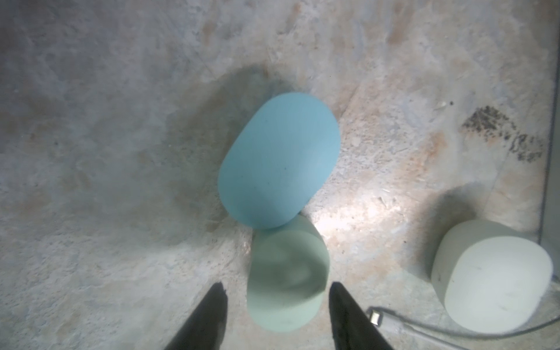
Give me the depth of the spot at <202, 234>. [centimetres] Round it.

12 centimetres

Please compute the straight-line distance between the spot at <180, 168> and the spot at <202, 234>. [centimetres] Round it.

4 centimetres

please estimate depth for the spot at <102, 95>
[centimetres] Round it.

9 centimetres

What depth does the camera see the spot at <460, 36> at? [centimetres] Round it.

10 centimetres

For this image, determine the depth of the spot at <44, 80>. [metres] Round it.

0.09 metres

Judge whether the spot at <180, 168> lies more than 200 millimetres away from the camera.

nope

